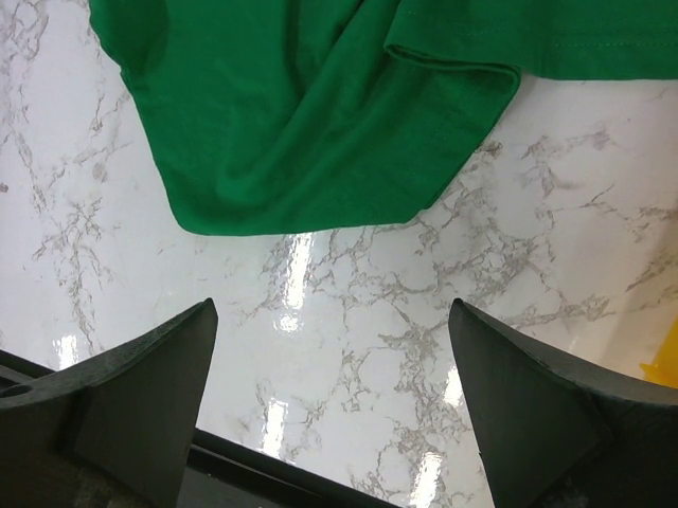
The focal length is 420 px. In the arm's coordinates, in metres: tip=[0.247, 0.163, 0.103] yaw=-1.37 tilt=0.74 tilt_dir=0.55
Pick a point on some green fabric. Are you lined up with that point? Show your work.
Green fabric: at (295, 115)
Where the gripper would land if lowered straight down: (380, 264)
Error right in the picture ~ -0.041 m
Error up in the picture ~ 0.080 m
Picture right, in the arm's axes = (cos(yaw), sin(yaw)) = (cos(-1.37), sin(-1.37)) = (0.199, -0.980)
Picture up, in the arm's axes = (-sin(yaw), cos(yaw)) = (0.980, 0.199)
Move = error right * picture right + error up * picture up = -0.041 * (0.199, -0.980) + 0.080 * (0.980, 0.199) = (0.070, 0.056) m
New position = tip + move = (0.247, 0.163) + (0.070, 0.056) = (0.317, 0.219) m
Distance to move = sqrt(0.070**2 + 0.056**2) = 0.090 m
Lined up (within 0.02 m)? 0.090 >= 0.02, so no
